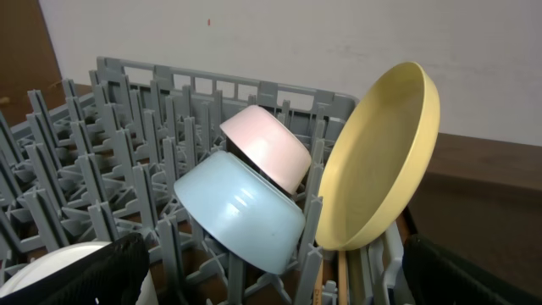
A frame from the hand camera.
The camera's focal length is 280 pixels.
Question: Need the farther of the spot at pixel column 241, row 87 and the spot at pixel column 337, row 108 from the camera.
Answer: spot at pixel column 241, row 87

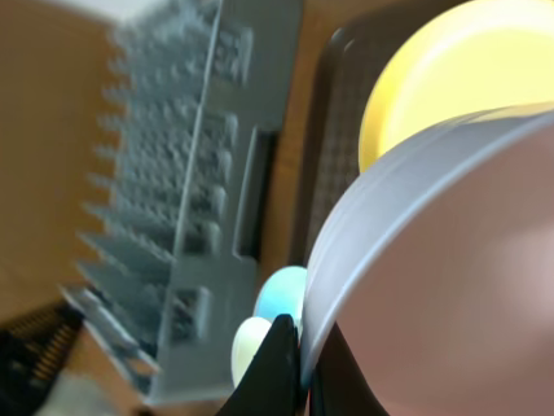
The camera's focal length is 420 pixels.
Question: Need the farther of the spot at pixel column 464, row 366 and the spot at pixel column 256, row 55 from the camera.
Answer: spot at pixel column 256, row 55

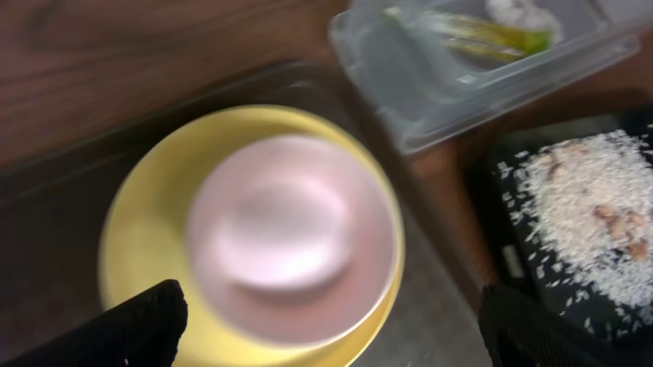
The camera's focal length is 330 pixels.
Question: Need the farther of the spot at pixel column 401, row 232 and the spot at pixel column 634, row 110 from the camera.
Answer: spot at pixel column 634, row 110

